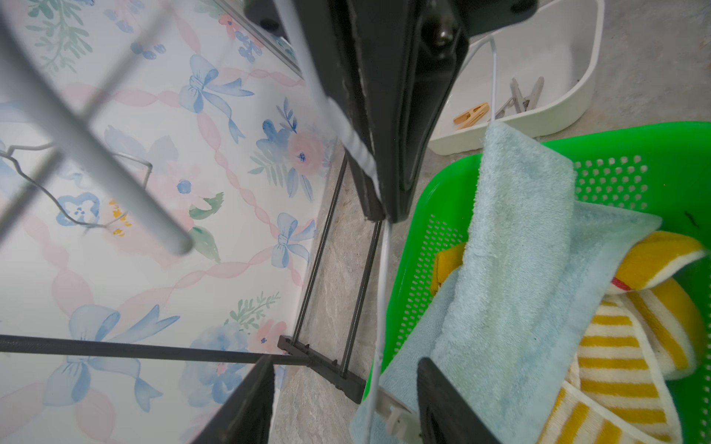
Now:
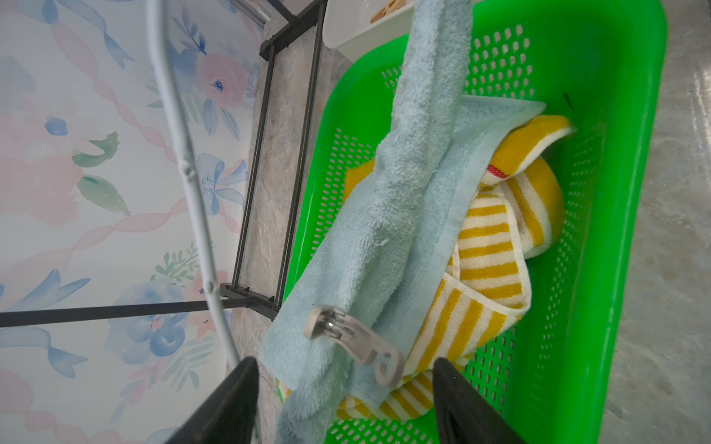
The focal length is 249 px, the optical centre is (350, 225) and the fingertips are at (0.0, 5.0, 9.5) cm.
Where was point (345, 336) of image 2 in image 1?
out of view
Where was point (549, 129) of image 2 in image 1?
[680, 250]
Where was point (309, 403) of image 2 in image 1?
out of view
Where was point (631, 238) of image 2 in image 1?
out of view
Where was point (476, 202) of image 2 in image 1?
[596, 310]
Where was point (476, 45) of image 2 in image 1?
[586, 164]
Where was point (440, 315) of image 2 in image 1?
[562, 429]
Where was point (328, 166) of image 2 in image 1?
[421, 248]
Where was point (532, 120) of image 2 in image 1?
[653, 235]
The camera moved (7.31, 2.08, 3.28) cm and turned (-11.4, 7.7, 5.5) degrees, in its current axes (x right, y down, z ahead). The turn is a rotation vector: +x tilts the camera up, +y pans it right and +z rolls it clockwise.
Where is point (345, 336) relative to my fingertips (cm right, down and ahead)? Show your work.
In image 1: out of view, so can't triangulate
Depth ≈ 11.8 cm
Right of the camera ≈ -0.2 cm
Down from the camera ≈ 4.9 cm
From the fingertips = (right, down, depth) − fingertips = (-0.2, 4.9, 11.8) − (0.0, 5.0, 9.5) = (-0.2, -0.1, 2.3) cm
If I closed now, would that point be between the fingertips? no
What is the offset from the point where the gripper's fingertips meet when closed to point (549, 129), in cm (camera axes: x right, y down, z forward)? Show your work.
In image 1: (680, 250)
Lens distortion: small
Without the rotation = (680, 250) rotated by (11.4, -7.7, -5.5) degrees = (603, 174)
Parallax in x = 603 − 549 = 54 px
Pixels from centre = 603 − 350 = 253 px
Depth = (focal length × move right − pixels from centre × move ahead) / parallax = (249 × 7.31 − 253 × 3.28) / 54 = (1820.19 − 829.84) / 54 = 990.35 / 54 = 18.3 cm
Right of the camera ≈ 14.7 cm
Down from the camera ≈ -6.7 cm
From the fingertips = (right, down, depth) − fingertips = (14.7, -6.7, 18.3) − (0.0, 5.0, 9.5) = (14.7, -11.7, 8.8) cm
If I closed now, would that point be between the fingertips? no
